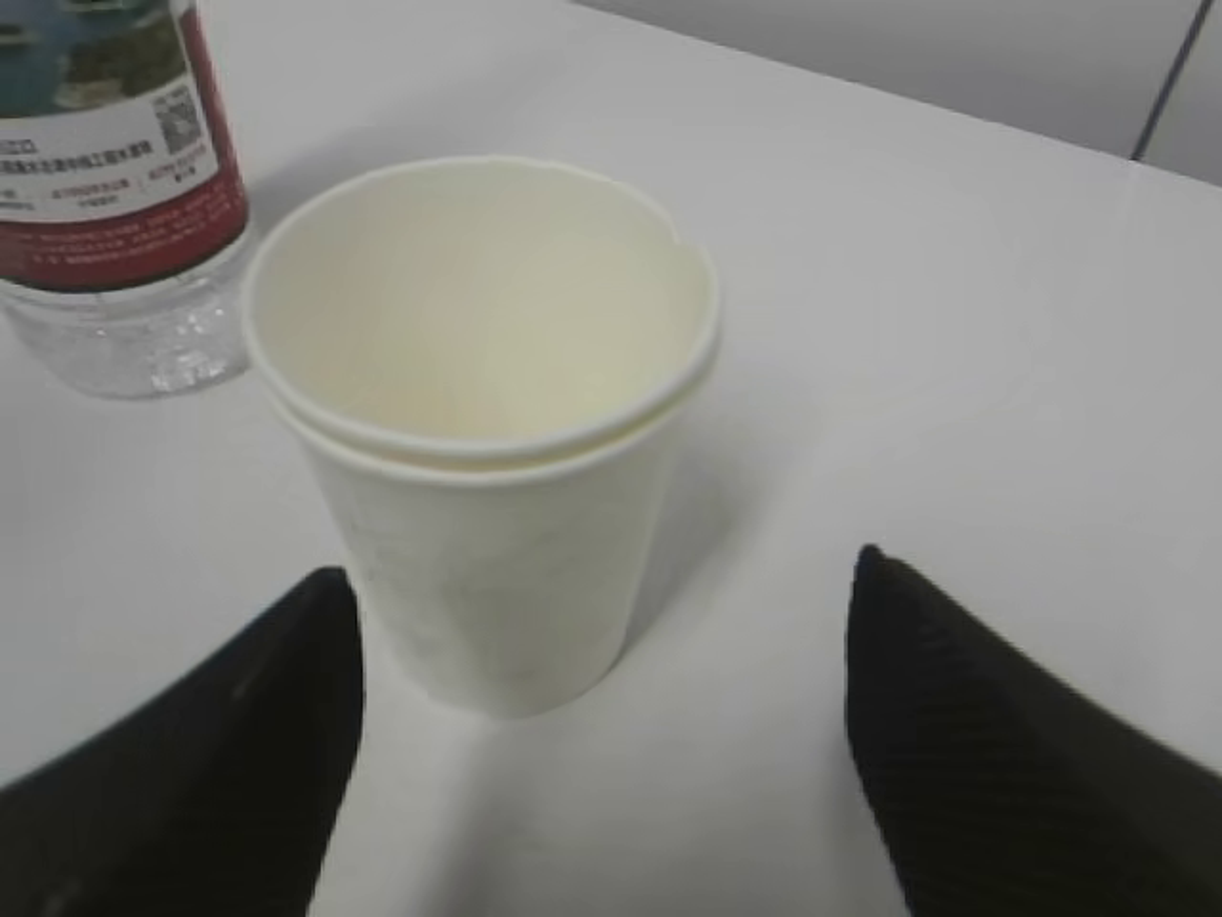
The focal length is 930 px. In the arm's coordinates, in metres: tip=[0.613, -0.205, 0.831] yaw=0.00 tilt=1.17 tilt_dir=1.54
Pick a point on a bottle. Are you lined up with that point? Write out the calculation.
Bottle: at (125, 214)
Spot straight below the gripper: (575, 827)
Error right in the image ≈ -0.101 m
Error up in the image ≈ 0.112 m
Image right, in the arm's axes = (cos(yaw), sin(yaw)) = (cos(0.00), sin(0.00)) = (1.000, 0.000)
Image up, in the arm's axes = (-sin(yaw), cos(yaw)) = (0.000, 1.000)
Move = error right * image right + error up * image up = -0.101 * (1.000, 0.000) + 0.112 * (0.000, 1.000) = (-0.101, 0.112) m
Target = tip + move = (0.613, -0.205) + (-0.101, 0.112) = (0.512, -0.093) m
Length of the move = sqrt((-0.101)^2 + 0.112^2) = 0.151 m
Lined up (within 0.02 m)? 0.151 >= 0.02, so no
